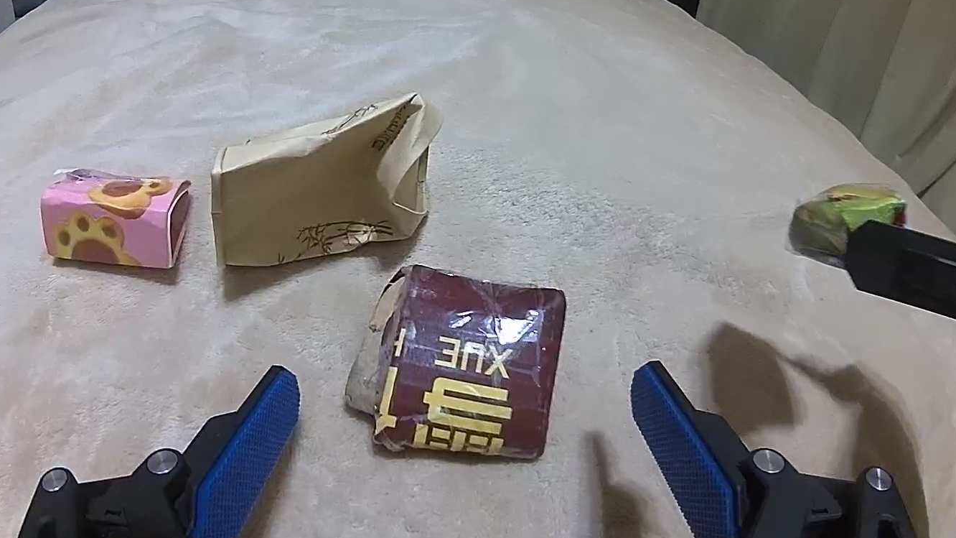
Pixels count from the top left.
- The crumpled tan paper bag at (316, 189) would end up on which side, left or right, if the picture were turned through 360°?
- Left
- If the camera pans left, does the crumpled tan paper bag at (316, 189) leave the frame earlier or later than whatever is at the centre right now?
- Later
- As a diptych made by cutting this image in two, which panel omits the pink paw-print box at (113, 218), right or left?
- Right
